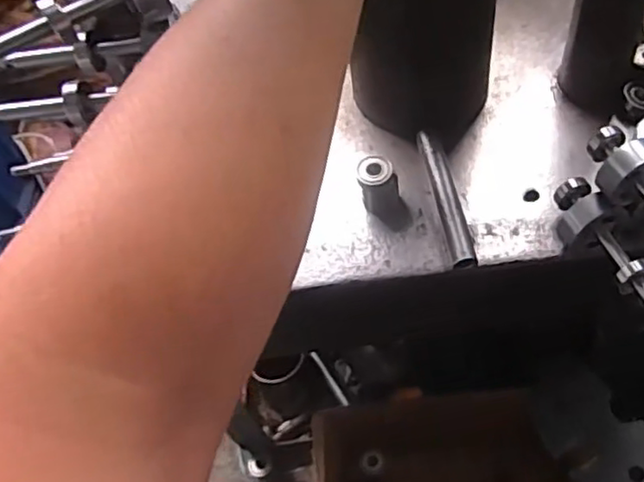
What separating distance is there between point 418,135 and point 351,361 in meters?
0.424

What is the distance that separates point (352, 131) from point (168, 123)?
1.309 ft

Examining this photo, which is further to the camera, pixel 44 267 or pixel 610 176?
pixel 610 176

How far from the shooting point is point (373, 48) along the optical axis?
54.8cm

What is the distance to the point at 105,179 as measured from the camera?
0.219m

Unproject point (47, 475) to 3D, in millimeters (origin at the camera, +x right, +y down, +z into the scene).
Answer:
(-67, 59, 188)

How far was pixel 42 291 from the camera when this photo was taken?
0.667ft

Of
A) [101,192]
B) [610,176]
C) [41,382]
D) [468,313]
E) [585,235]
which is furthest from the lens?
[468,313]

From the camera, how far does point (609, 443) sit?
65.7 cm

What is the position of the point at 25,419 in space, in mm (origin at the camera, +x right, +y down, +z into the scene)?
(-74, 45, 191)

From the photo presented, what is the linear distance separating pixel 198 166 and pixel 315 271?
1.064 feet

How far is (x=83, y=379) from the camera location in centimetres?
19.8

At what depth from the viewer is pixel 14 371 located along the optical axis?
195 mm

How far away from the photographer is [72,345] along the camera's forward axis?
0.199 m

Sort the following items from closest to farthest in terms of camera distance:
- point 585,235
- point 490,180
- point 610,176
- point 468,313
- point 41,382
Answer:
point 41,382
point 610,176
point 585,235
point 490,180
point 468,313

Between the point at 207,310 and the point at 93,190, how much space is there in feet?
0.165

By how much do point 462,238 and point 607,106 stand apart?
0.213 meters

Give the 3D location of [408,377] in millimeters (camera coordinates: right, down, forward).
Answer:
(121, 181, 883)

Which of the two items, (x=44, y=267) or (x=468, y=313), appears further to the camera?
(x=468, y=313)

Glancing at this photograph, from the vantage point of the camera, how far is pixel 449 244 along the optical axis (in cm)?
52.3

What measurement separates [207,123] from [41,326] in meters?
0.081

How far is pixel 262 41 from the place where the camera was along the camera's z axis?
0.260 meters
